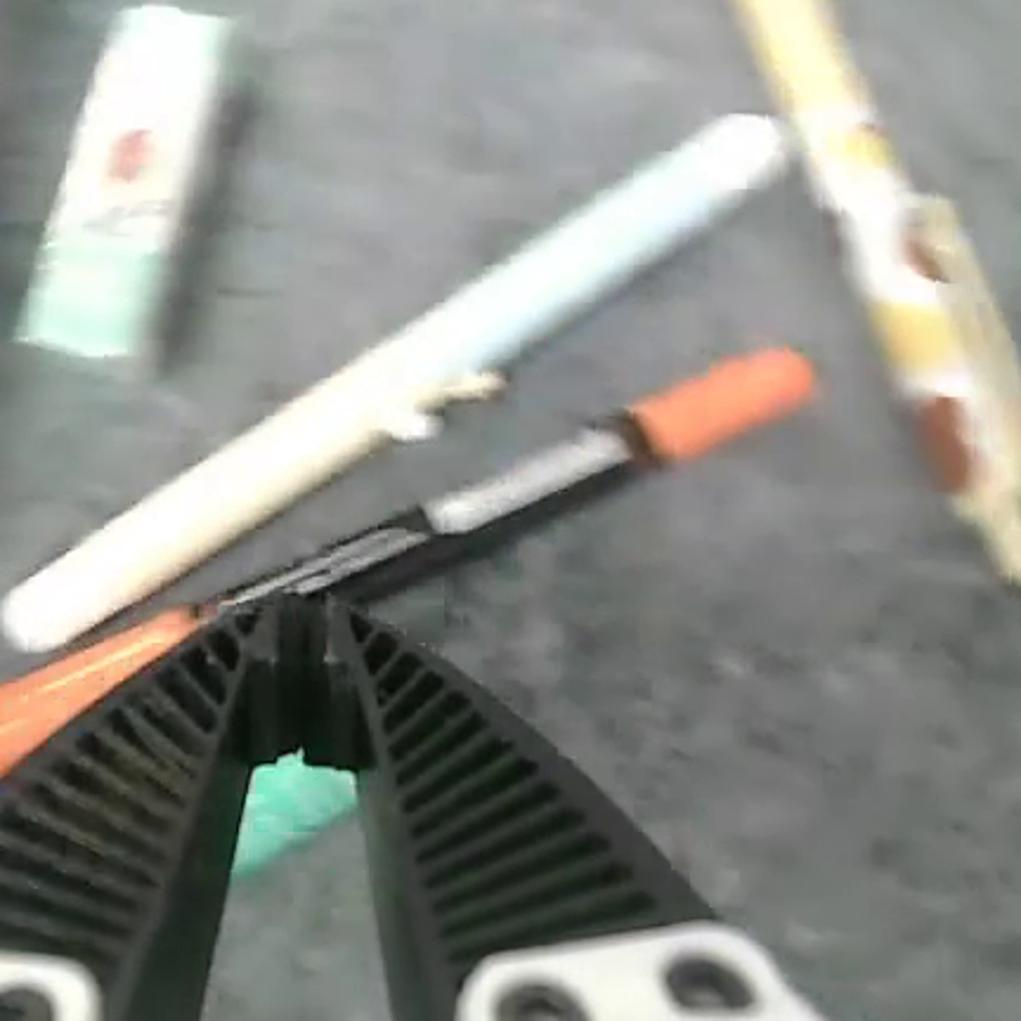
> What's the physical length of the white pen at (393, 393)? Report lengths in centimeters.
Roughly 14.4 centimeters at its longest.
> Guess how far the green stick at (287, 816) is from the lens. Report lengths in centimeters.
Looks like 14.1 centimeters.
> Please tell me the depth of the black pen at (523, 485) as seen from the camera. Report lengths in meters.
Looks like 0.158 meters.
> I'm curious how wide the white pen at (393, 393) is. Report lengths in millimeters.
My estimate is 17 millimeters.
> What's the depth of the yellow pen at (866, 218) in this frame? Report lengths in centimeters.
Approximately 16.6 centimeters.
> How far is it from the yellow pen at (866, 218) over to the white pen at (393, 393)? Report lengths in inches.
Straight line: 3.1 inches.
